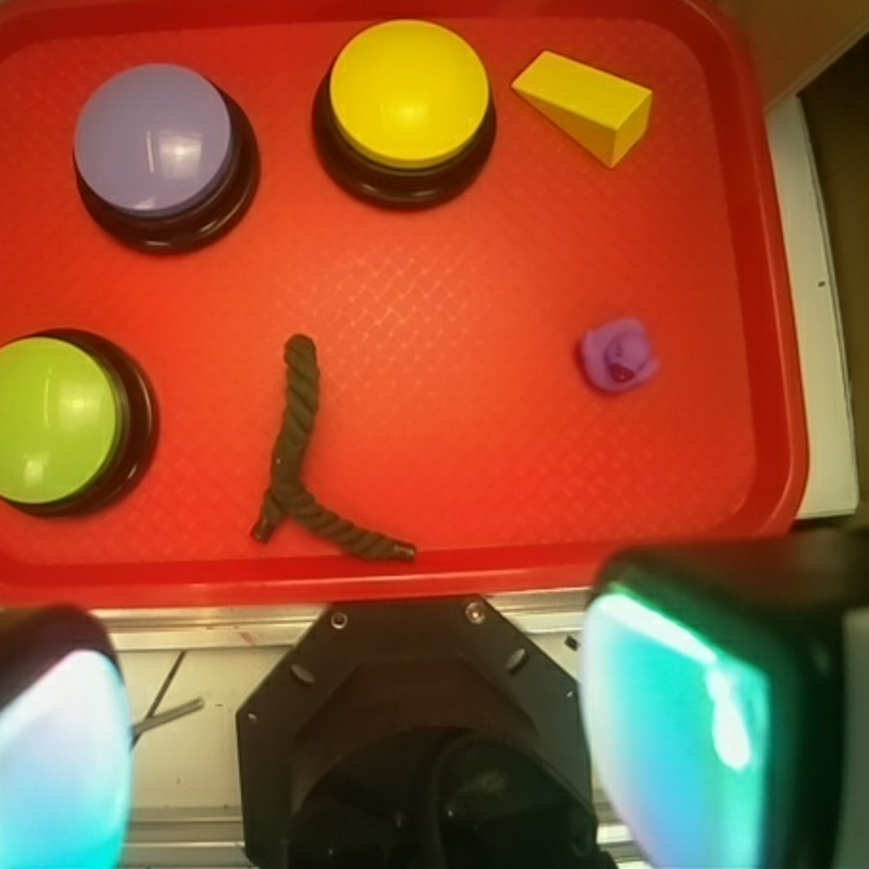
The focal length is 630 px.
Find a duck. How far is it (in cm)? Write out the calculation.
Location: (621, 356)
Opposite edges: (604, 323), (628, 390)
Span in pixels = √((628 − 604)² + (390 − 323)²) = 71 px
True span ≈ 3.6 cm
Distance from the camera = focal length × true span / span in pixels = 630 × 3.6 / 71 = 31.9 cm
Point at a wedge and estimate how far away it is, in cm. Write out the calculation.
Location: (586, 104)
Opposite edges: (540, 55), (640, 138)
Span in pixels = √((640 − 540)² + (138 − 55)²) = 130 px
True span ≈ 7.1 cm
Distance from the camera = focal length × true span / span in pixels = 630 × 7.1 / 130 = 34.4 cm
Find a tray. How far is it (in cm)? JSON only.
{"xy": [452, 546], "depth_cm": 31.3}
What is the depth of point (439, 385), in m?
0.322
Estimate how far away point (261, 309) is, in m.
0.325
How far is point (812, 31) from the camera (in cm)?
29.0
